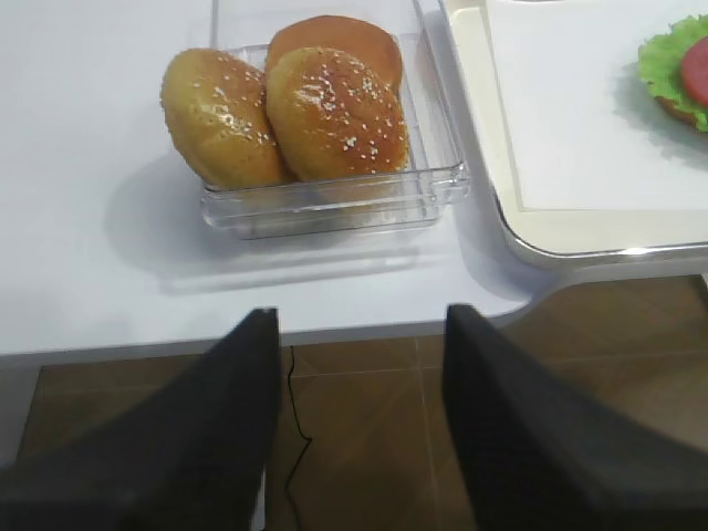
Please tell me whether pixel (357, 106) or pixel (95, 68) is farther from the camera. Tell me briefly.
Pixel (95, 68) is the more distant one.

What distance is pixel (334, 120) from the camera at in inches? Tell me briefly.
Roughly 10.6 in.

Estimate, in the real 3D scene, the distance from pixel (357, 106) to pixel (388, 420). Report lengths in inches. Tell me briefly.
Just about 33.5 in.

